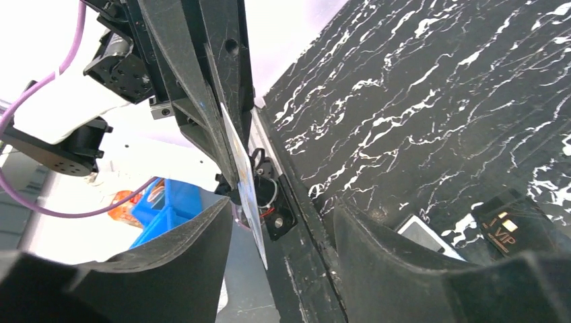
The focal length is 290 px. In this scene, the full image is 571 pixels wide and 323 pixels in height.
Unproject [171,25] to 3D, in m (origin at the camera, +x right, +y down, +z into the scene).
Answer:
(-0.063, -0.076, 0.159)

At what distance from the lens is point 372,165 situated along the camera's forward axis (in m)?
0.488

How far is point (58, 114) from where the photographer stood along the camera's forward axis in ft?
1.154

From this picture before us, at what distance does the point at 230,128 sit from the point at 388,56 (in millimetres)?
489

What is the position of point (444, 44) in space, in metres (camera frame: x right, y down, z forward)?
(0.262, -0.198, 0.479)

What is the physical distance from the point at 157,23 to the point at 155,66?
0.143 feet

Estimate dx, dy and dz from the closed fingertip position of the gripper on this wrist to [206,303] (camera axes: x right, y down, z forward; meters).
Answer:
(-0.026, 0.029, -0.049)

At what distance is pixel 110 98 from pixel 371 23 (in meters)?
0.533

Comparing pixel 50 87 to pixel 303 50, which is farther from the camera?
pixel 303 50

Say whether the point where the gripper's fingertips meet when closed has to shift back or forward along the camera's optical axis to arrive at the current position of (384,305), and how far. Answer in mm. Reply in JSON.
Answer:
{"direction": "back", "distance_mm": 75}

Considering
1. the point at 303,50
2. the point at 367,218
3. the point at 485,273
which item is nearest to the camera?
the point at 485,273

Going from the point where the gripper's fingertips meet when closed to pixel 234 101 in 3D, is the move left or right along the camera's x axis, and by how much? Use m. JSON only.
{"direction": "left", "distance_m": 0.028}

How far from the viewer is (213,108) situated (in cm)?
16.7

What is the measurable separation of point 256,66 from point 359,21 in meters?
0.275

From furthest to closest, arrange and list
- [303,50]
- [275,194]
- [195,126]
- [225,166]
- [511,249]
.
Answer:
[303,50] > [275,194] > [511,249] > [195,126] > [225,166]

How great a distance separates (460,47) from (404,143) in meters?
0.175

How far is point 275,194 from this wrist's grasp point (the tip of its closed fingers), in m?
0.462

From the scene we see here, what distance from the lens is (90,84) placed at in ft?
0.988

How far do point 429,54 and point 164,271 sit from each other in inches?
21.50

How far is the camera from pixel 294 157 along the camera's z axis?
2.073 ft

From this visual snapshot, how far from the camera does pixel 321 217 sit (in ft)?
1.711

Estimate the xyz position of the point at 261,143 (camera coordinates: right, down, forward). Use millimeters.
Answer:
(-61, -53, 738)

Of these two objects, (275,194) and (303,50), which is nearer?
(275,194)

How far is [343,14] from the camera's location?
0.703 m

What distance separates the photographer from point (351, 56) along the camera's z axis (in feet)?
2.048

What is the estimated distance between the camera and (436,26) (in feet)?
1.648
